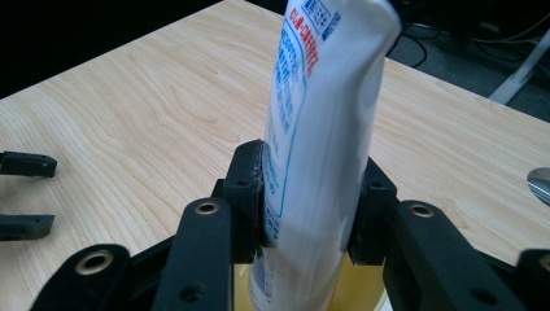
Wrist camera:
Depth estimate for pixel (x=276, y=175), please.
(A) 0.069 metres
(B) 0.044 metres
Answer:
A
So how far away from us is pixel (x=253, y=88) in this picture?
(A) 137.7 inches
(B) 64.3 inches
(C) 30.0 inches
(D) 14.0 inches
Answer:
D
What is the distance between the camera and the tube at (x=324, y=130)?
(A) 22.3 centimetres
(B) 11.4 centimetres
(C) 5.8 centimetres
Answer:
C
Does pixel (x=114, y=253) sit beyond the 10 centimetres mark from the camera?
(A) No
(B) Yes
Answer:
A
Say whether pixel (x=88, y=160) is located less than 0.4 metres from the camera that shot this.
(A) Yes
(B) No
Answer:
A
